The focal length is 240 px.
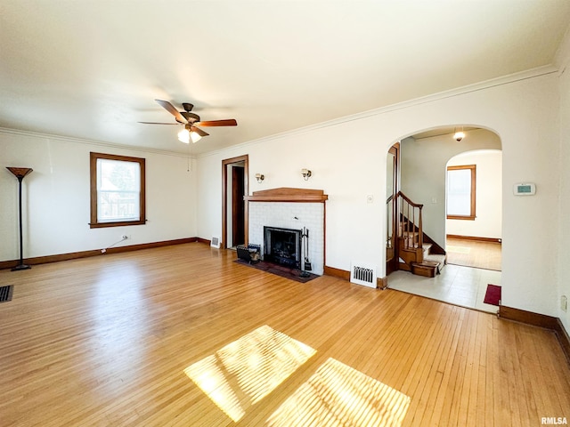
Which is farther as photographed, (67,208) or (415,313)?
(67,208)

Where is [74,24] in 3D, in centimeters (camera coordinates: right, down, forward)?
(-168, -151, 191)

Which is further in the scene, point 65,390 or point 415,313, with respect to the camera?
point 415,313

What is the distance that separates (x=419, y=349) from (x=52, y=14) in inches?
163

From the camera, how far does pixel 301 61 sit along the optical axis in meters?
2.43

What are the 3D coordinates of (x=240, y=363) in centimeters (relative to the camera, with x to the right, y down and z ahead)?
(-38, 128, 204)

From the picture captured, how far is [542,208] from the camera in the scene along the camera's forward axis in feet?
8.39

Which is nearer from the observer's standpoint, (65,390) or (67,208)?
(65,390)

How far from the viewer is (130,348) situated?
2.25 metres

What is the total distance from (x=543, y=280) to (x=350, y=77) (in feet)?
10.0

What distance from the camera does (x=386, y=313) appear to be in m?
2.94

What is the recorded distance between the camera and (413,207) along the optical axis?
16.2ft

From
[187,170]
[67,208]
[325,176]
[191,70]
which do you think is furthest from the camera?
[187,170]

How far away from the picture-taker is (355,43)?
7.04 feet

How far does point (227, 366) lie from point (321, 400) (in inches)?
31.9

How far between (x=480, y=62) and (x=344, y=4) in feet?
5.66

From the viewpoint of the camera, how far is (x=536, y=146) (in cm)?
258

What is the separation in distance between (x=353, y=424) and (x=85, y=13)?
3.42m

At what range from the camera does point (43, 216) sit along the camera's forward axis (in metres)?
5.15

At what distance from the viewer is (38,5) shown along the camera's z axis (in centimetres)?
173

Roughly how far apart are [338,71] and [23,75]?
11.5 feet

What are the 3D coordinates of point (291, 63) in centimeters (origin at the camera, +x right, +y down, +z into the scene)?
(7, -155, 246)

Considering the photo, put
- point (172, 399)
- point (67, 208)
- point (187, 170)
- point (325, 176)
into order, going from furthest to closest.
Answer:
1. point (187, 170)
2. point (67, 208)
3. point (325, 176)
4. point (172, 399)
